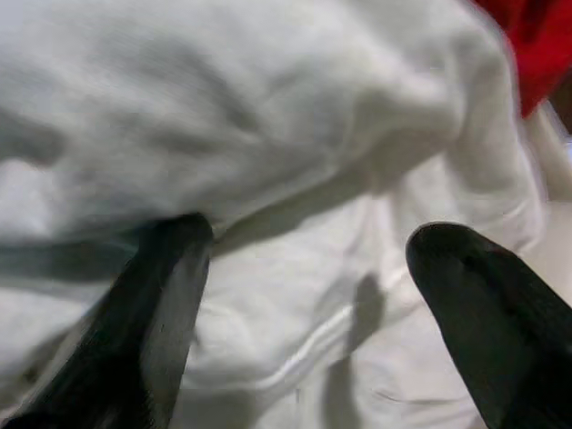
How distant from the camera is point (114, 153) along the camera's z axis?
6.6cm

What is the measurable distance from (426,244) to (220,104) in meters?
0.06

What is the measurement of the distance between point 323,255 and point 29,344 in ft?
0.29

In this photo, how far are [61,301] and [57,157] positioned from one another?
4.9cm

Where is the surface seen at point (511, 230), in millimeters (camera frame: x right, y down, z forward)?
(93, 7, 152)

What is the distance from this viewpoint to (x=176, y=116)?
66mm

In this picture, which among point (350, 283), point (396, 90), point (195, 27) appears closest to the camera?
point (195, 27)

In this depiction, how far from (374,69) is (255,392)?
0.10 m

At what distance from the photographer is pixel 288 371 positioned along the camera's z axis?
4.79 inches

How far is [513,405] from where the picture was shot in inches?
2.63

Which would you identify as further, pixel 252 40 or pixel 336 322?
pixel 336 322

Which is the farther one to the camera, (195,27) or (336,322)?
(336,322)

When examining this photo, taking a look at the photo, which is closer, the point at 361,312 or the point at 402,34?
the point at 402,34

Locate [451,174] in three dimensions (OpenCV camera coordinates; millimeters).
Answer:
(61, -15, 136)

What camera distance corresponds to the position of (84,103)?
6.2cm

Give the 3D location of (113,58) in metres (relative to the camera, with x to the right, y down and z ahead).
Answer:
(-0.029, -0.026, 0.061)

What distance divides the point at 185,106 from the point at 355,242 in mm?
84

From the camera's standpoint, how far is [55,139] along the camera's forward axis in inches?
2.50

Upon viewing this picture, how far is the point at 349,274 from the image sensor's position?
0.433ft

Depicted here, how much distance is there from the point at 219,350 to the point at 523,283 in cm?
7.8

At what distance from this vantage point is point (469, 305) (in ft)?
0.26

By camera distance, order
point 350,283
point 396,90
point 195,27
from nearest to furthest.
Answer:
point 195,27 → point 396,90 → point 350,283

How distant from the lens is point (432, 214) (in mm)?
142
